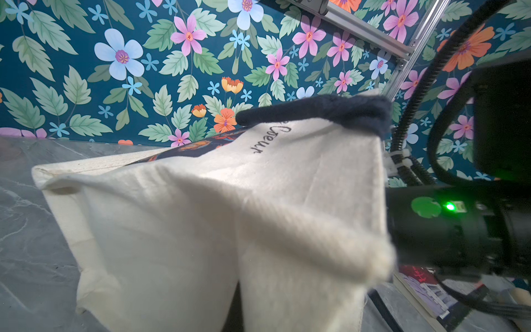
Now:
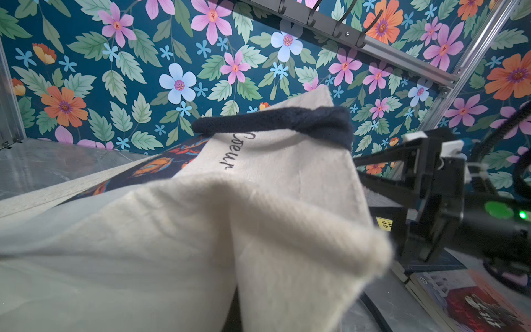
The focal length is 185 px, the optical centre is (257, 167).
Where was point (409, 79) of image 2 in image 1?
[370, 51]
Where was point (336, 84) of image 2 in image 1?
[301, 56]
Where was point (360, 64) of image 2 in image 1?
[324, 34]
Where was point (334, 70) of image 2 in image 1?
[298, 41]
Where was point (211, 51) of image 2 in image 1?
[157, 14]
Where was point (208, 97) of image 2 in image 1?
[160, 71]
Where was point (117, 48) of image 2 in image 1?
[26, 6]
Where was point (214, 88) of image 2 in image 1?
[167, 61]
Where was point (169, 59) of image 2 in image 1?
[103, 24]
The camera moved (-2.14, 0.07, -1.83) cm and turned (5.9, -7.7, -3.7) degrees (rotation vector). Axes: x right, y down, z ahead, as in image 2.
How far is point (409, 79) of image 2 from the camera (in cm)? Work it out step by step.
Same point in image 1: (370, 51)
Lens distortion: small, but non-square pixels can throw off triangulation
Depth ≈ 57.7 cm
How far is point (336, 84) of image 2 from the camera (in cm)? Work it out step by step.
Same point in image 1: (301, 56)
Lens distortion: small, but non-square pixels can throw off triangulation
Depth ≈ 54.8 cm
